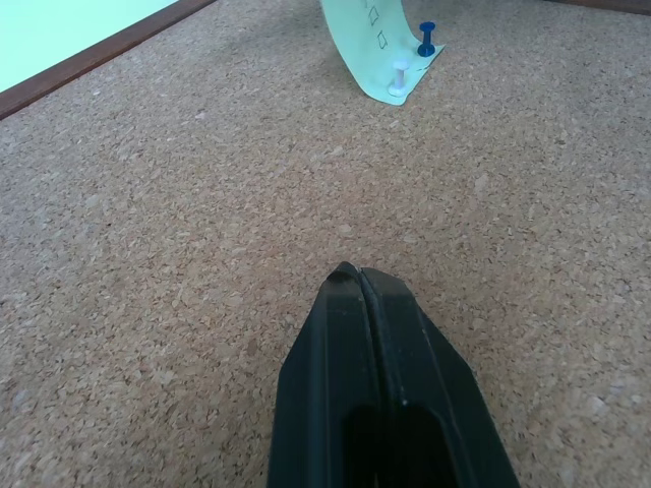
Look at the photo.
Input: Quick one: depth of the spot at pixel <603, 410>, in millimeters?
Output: 84mm
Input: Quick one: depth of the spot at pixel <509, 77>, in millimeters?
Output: 161mm
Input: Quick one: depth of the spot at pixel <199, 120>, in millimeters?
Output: 159mm
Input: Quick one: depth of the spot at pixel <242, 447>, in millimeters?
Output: 85mm
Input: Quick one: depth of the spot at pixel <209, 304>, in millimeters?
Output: 107mm
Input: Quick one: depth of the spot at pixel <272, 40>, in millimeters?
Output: 196mm
